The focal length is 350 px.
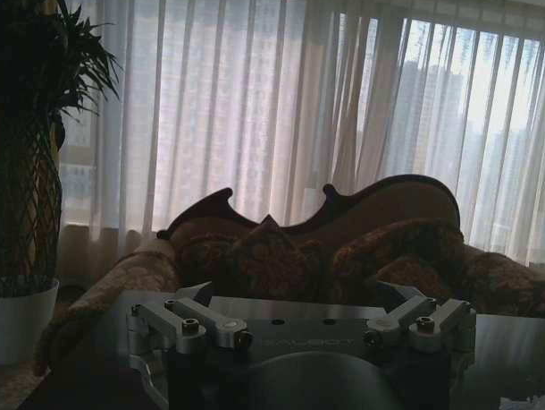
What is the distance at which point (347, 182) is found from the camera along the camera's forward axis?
2.562 metres

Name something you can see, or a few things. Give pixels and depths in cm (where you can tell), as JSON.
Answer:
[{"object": "wad", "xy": [529, 405]}, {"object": "sofa", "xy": [348, 249], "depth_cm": 176.3}]

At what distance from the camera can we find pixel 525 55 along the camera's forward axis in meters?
2.629

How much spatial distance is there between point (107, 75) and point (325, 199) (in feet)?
4.369

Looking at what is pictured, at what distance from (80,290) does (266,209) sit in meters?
1.416

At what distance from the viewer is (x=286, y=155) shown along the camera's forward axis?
252.3cm

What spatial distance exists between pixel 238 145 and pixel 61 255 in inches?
57.66

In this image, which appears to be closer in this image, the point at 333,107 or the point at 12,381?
the point at 12,381

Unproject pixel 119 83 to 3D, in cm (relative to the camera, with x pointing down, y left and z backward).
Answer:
(-80.1, 101.3, -233.8)

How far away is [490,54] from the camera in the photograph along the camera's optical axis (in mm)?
2595

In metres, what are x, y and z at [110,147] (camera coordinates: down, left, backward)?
(-0.392, 1.102, -2.406)

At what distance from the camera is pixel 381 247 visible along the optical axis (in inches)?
68.41

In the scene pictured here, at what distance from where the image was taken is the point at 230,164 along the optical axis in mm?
2494

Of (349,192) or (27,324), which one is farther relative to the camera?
(349,192)

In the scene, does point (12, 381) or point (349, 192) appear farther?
point (349, 192)

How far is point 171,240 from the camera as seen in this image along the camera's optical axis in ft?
6.031

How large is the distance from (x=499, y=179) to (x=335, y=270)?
187.2 centimetres

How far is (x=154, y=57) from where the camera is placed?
2353 mm
